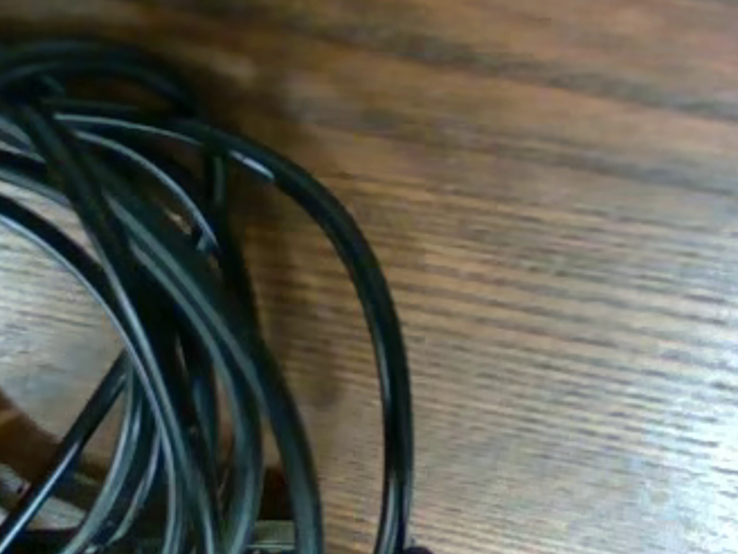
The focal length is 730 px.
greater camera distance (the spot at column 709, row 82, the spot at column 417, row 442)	spot at column 417, row 442
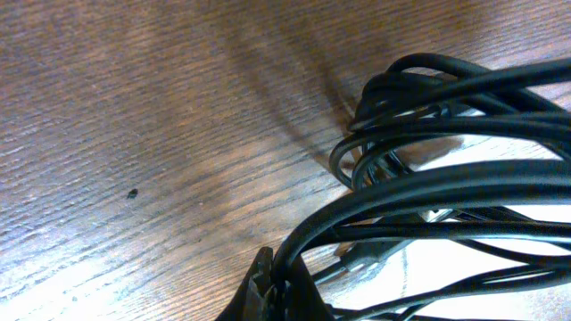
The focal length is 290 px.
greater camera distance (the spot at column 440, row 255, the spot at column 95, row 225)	spot at column 440, row 255
